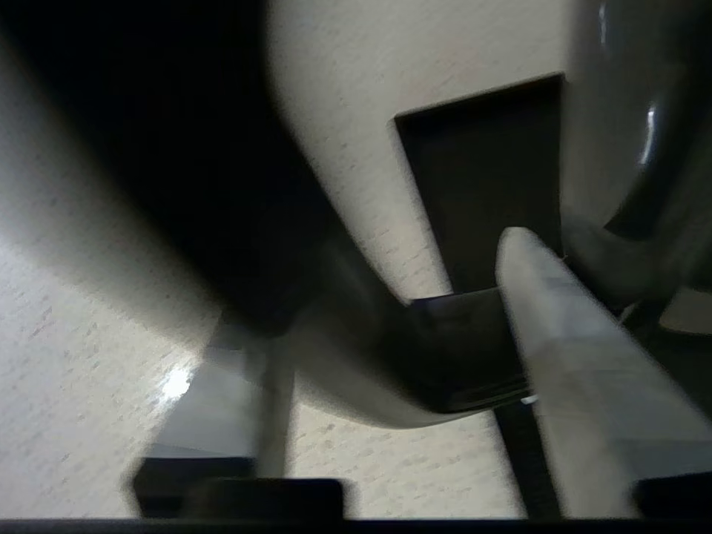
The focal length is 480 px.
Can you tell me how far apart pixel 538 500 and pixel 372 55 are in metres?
0.293

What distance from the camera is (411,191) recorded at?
286mm

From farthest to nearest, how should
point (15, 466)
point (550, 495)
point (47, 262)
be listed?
point (47, 262)
point (15, 466)
point (550, 495)

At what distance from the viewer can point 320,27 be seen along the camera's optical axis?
367 mm

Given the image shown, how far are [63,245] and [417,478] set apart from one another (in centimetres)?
26.2

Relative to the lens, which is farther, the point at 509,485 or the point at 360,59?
the point at 360,59

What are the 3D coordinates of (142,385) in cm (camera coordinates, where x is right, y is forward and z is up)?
(-11.4, 26.0, -6.4)

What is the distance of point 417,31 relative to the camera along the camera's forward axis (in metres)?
0.347

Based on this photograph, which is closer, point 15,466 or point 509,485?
point 509,485

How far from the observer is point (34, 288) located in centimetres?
30.2

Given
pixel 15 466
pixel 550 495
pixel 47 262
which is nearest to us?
pixel 550 495

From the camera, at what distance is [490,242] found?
0.247 meters

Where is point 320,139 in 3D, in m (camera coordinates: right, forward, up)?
(-0.023, 0.317, 0.083)

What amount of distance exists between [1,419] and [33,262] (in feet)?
0.329

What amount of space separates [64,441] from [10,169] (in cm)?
21.9

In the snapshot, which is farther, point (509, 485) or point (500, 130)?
point (500, 130)

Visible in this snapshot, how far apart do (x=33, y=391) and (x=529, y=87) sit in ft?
1.088

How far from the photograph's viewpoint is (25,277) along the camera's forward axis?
0.308 meters

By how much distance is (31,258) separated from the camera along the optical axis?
0.314 m

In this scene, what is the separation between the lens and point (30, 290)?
302mm

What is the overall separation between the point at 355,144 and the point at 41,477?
0.254m

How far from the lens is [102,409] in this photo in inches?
10.10

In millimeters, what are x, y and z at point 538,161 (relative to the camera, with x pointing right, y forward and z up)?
(99, 262, 58)
